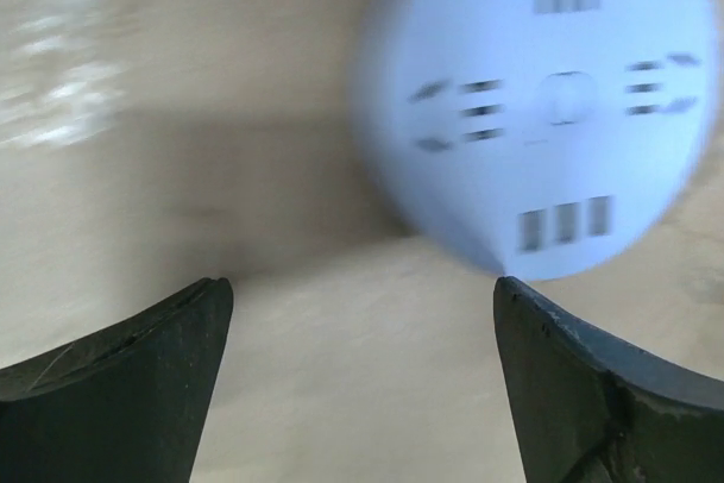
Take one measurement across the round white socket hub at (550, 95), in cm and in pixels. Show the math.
True size ≈ 11.1 cm
Edges: (353, 95), (718, 95)
Apparent size = 718 - 353 = 365 px
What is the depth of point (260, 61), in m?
0.140
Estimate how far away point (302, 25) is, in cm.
14.1
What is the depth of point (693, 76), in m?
0.150
